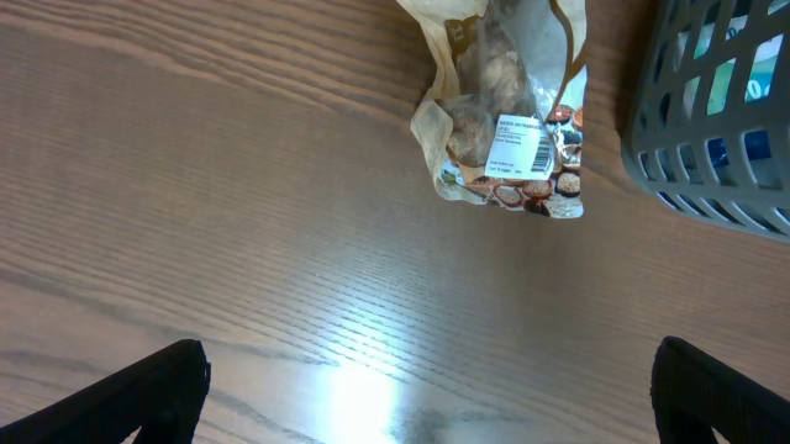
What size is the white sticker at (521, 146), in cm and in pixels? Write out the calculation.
Physical span ≈ 3.9 cm
Endpoints: (518, 178), (524, 118)
Span in the image = √((524 − 518)² + (178 − 118)²) = 60 px
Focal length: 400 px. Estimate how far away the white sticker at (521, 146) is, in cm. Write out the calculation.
Depth = focal length × physical span / span in the image = 400 × 3.9 / 60 = 26.0 cm
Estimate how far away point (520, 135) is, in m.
0.256
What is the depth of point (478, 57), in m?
0.243
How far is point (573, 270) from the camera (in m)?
0.291
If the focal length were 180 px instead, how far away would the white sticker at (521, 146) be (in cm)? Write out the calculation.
Depth = focal length × physical span / span in the image = 180 × 3.9 / 60 = 11.7 cm
